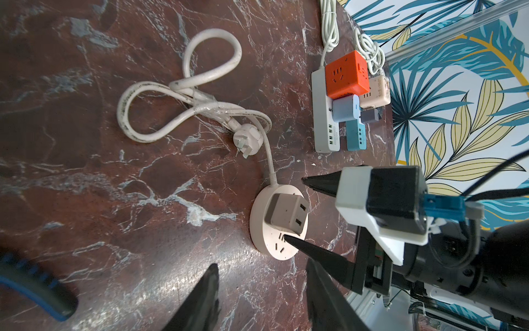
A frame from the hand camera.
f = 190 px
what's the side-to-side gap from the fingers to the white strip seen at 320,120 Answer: 11.5 centimetres to the right
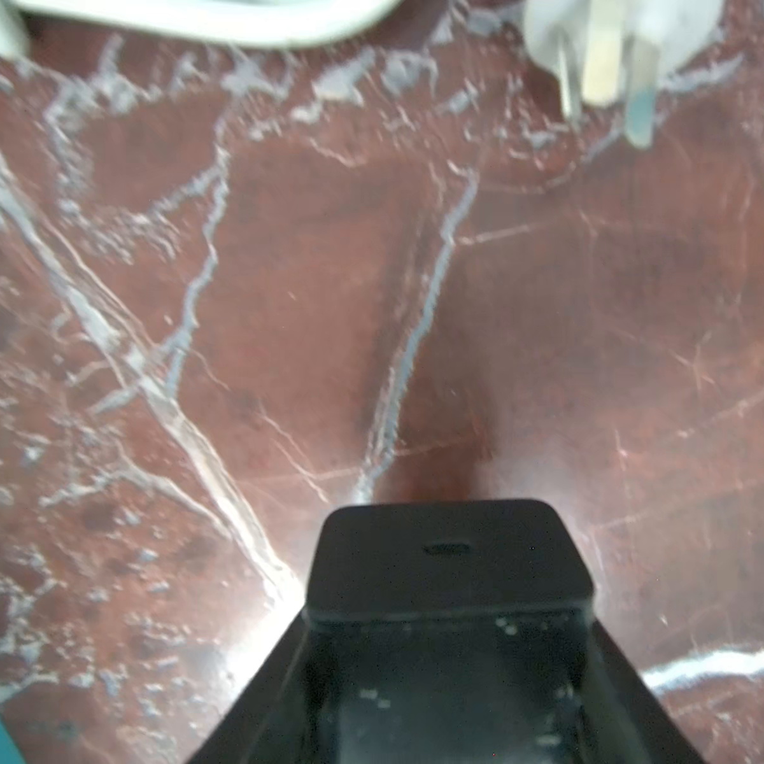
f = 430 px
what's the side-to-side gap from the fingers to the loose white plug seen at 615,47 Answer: 3.0 centimetres to the right
